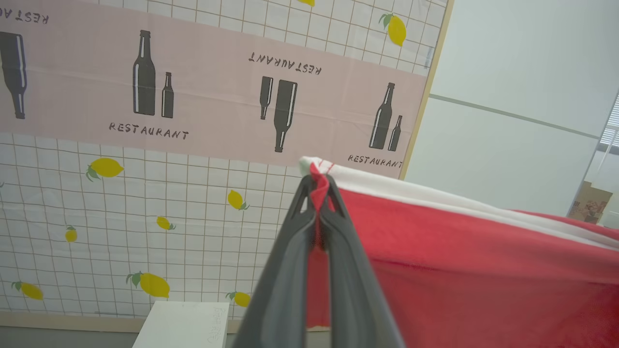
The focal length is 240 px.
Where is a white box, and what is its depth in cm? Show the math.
Position in the image: (184, 326)
Opposite edges: (143, 324), (227, 324)
Size in pixels = 227 - 143 = 84 px
Real size ≈ 22.4 cm
Depth = focal length × real size / size in pixels = 240 × 22.4 / 84 = 64.0 cm
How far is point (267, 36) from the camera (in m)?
0.537
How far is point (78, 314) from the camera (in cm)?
65.7
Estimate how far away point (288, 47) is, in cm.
55.3
